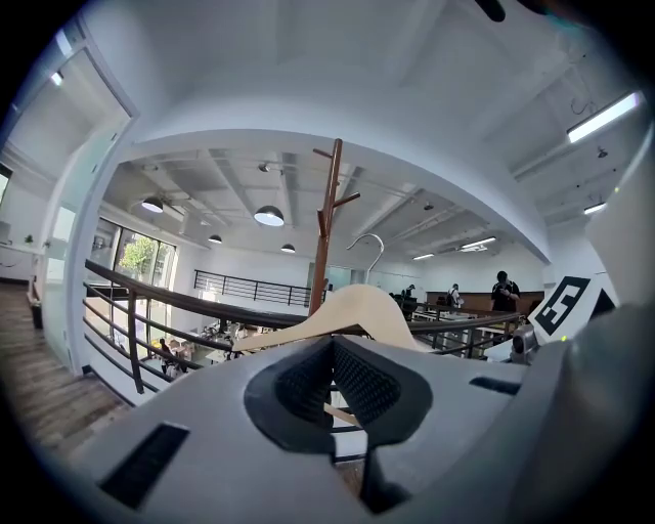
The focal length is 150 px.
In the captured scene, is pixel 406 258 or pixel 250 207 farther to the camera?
pixel 406 258

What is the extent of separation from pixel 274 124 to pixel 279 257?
247.53 inches

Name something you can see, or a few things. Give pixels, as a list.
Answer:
- metal hook [380,242]

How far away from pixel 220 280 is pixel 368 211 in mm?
7011

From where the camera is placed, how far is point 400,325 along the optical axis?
15.2 cm

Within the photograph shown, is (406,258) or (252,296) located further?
(406,258)

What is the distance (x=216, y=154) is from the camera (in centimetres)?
262.4

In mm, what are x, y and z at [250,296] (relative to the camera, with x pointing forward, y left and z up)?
(6417, 3526, -1560)

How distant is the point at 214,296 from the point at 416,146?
27.271 feet

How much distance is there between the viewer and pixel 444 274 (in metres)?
6.51

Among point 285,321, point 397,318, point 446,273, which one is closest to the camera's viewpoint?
point 397,318

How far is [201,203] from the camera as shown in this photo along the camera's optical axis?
4.50m

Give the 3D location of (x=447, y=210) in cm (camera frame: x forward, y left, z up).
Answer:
(367.5, -338.9, 146.7)

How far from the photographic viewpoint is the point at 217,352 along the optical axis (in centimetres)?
429.7

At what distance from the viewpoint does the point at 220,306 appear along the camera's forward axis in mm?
734

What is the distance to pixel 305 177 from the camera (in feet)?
12.29

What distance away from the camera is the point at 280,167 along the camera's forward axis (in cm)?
304.1

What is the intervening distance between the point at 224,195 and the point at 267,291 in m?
4.22
